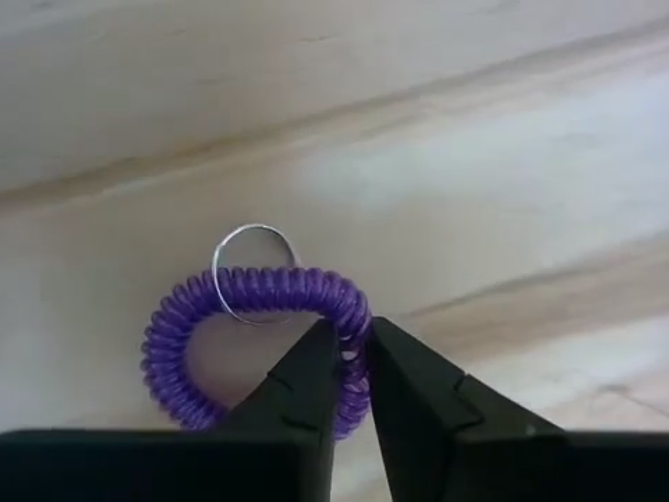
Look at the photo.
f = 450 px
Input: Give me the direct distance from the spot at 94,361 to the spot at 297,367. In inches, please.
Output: 2.5 in.
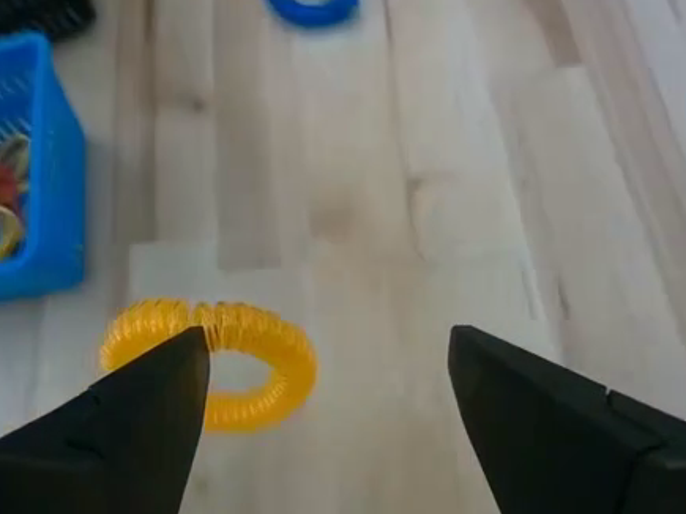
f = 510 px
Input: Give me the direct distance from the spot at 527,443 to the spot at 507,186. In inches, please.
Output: 6.5 in.
